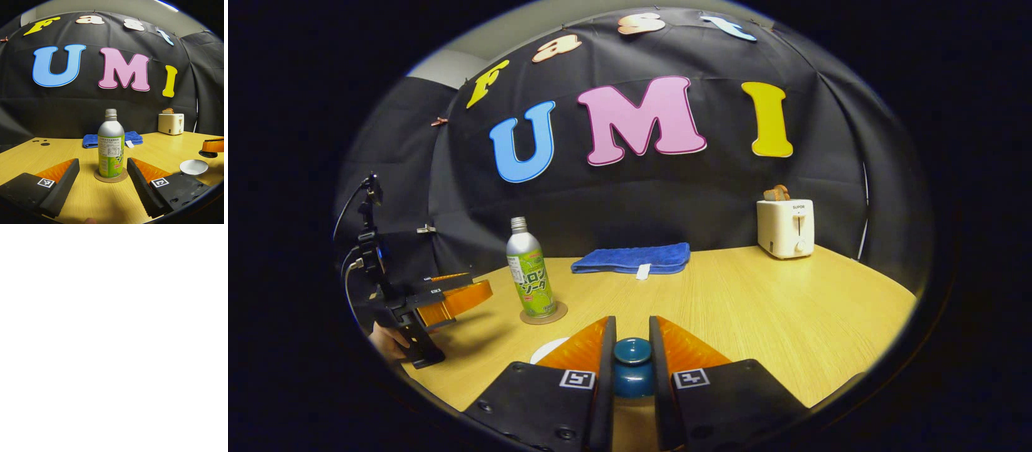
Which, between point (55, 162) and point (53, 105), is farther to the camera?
point (53, 105)

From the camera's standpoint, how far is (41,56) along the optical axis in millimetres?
413

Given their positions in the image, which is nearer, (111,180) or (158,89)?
(111,180)

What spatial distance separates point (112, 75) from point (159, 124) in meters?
0.52

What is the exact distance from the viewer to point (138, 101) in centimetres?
63.2

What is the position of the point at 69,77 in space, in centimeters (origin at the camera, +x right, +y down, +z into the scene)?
(-22.9, -21.4, 47.8)

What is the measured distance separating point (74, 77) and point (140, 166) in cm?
53.7

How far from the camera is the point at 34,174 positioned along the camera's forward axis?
0.552 ft

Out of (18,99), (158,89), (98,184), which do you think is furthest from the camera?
(158,89)

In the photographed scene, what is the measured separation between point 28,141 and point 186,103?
1243 millimetres

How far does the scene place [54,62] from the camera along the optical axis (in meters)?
0.44

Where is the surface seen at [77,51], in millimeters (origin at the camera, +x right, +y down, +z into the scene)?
(-196, -418, 470)

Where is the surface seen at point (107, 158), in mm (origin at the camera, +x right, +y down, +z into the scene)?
(-8, 119, 205)

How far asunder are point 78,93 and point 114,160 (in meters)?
0.44

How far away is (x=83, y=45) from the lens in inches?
18.91

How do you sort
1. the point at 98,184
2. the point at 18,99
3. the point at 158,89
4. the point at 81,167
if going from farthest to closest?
the point at 158,89 → the point at 18,99 → the point at 81,167 → the point at 98,184

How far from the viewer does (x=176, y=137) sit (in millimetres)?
527

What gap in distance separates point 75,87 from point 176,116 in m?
0.66

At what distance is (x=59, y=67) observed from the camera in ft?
1.49

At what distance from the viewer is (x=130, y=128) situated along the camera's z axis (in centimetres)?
64.1

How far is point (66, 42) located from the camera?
45.4cm

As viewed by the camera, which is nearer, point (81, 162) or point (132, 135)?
point (81, 162)

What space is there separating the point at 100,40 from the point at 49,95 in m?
0.53
